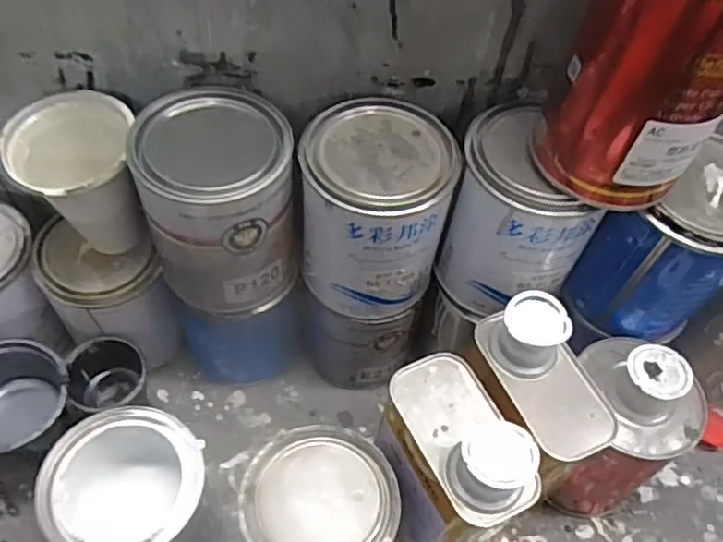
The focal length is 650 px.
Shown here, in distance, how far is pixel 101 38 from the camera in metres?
0.462

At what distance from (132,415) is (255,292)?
12.8cm

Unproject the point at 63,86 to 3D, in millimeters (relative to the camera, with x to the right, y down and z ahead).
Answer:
(-222, -136, 490)

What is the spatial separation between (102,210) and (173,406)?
8.12 inches

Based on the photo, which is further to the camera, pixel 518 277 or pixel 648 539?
pixel 648 539

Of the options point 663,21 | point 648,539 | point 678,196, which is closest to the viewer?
point 663,21

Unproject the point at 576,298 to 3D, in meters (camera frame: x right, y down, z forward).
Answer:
(0.176, 0.024, 0.532)

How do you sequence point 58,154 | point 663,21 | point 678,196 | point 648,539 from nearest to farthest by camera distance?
point 663,21 → point 678,196 → point 58,154 → point 648,539

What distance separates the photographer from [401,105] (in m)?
0.464

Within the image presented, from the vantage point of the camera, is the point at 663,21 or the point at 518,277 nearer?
the point at 663,21

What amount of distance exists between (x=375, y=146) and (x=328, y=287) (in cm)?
12.5

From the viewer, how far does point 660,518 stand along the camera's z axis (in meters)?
0.578

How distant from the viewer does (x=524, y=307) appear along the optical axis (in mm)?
442

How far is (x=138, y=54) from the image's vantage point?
469 millimetres

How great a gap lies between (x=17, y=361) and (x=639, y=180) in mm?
486

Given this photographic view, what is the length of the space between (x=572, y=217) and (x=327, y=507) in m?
0.253

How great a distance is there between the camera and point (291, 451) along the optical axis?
1.466ft

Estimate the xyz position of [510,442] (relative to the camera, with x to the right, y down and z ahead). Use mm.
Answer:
(89, 103, 381)

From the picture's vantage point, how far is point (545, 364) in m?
0.457

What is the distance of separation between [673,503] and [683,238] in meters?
0.294

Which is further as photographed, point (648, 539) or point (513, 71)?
point (648, 539)

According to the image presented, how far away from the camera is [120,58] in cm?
47.3

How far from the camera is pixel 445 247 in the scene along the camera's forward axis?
51.2cm
